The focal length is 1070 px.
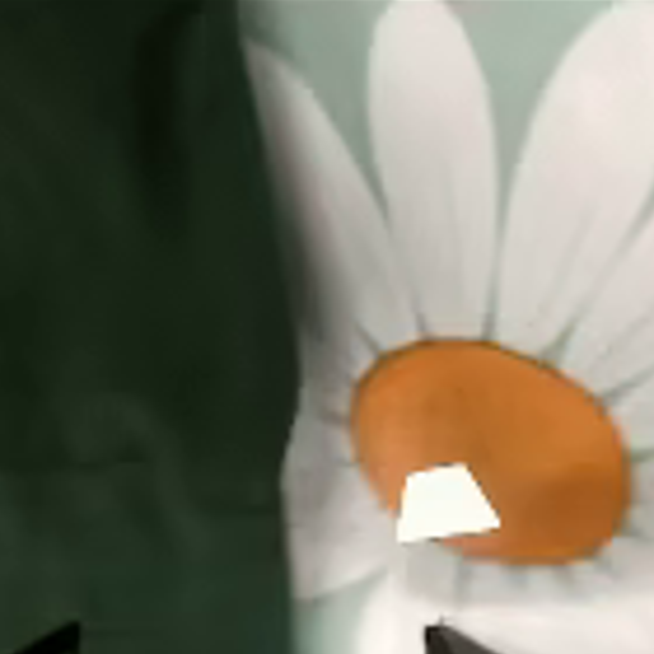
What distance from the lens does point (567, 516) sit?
0.148 metres

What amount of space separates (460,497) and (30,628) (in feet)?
0.342

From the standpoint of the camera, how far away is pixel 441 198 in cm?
13.2

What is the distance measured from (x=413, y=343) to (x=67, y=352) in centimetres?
5.6

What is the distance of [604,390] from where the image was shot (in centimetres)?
13.5

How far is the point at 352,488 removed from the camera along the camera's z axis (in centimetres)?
16.2

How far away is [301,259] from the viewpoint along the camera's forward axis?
0.474ft

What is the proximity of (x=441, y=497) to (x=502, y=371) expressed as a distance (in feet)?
0.082

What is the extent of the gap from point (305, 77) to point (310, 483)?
0.209ft

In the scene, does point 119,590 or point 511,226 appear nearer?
point 511,226

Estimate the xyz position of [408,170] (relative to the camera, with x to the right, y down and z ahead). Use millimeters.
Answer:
(10, -18, 131)

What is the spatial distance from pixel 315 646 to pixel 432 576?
0.035m

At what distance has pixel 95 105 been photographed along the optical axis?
13.9 centimetres

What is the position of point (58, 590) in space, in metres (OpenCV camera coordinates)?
(-0.052, 0.051, 0.200)

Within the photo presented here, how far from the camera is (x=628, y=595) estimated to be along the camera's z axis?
0.494ft

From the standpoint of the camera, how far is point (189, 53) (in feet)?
0.436

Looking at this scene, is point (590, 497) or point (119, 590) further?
point (119, 590)

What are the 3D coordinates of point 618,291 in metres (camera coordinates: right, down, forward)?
(0.034, -0.004, 0.128)

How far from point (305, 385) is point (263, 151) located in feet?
0.118

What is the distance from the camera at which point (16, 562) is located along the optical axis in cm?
20.1
